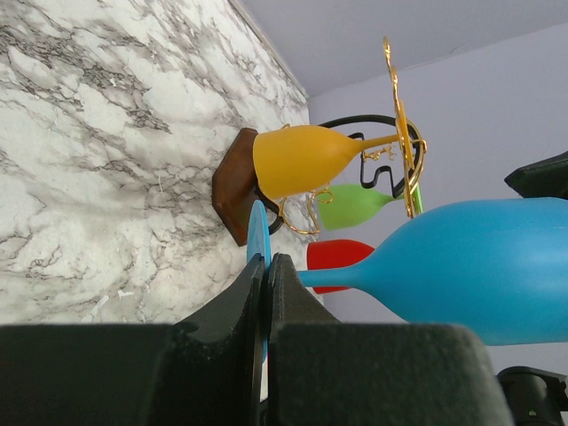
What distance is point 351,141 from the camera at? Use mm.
approximately 390 millimetres
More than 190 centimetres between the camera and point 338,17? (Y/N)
N
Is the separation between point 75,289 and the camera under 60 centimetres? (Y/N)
Y
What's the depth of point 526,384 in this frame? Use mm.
approximately 458 millimetres
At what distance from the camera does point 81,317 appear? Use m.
approximately 0.302 metres
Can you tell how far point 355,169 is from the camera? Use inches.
approximately 37.6 inches
